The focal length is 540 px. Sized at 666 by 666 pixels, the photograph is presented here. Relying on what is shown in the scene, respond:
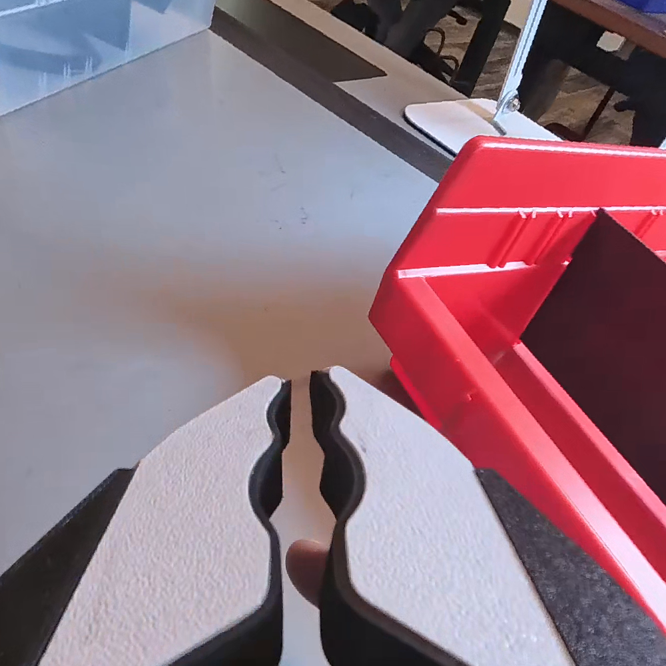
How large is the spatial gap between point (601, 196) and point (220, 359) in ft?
0.590

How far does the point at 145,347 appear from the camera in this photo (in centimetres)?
22.3

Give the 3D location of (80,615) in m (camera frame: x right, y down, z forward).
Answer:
(-0.033, 0.037, 0.063)

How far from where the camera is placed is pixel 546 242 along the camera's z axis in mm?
251

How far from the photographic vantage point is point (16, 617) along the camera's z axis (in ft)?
0.204

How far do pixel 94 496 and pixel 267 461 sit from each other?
0.098 ft

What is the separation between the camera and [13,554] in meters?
0.147

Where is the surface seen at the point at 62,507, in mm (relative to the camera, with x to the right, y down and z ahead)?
(-88, 57, 162)

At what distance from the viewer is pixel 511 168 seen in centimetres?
21.1

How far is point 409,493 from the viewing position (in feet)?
0.286

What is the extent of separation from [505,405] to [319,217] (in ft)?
0.647

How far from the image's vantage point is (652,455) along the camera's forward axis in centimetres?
24.2

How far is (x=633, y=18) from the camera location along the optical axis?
141.3 cm

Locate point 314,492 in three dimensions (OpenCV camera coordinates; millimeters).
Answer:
(-8, 62, 195)

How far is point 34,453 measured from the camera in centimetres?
17.3
